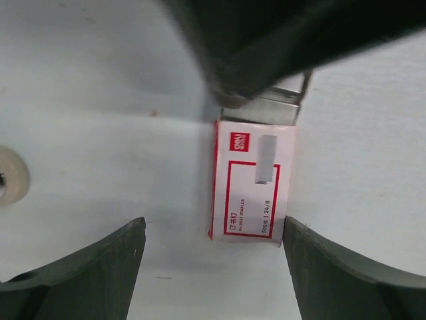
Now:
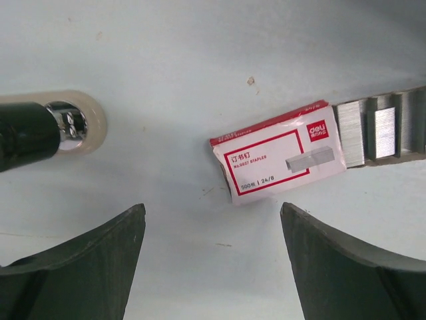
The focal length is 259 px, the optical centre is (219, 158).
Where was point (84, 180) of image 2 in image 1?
[19, 226]
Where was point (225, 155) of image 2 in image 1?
moved
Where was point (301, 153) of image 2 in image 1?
moved
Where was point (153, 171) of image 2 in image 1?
[78, 212]
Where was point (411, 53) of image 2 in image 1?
hidden
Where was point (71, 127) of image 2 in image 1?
out of view
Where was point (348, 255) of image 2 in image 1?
on the gripper
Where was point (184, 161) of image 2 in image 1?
[104, 200]
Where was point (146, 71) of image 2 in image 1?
[47, 120]
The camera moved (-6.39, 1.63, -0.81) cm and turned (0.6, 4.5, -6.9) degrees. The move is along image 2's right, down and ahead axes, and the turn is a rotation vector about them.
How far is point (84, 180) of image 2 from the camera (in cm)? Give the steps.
Match in image 1: (19, 226)
Lens distortion: too large to triangulate
Estimated depth ≈ 16.4 cm
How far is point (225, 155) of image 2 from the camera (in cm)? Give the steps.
Match in image 1: it moved, so can't triangulate
Estimated depth ≈ 14.7 cm
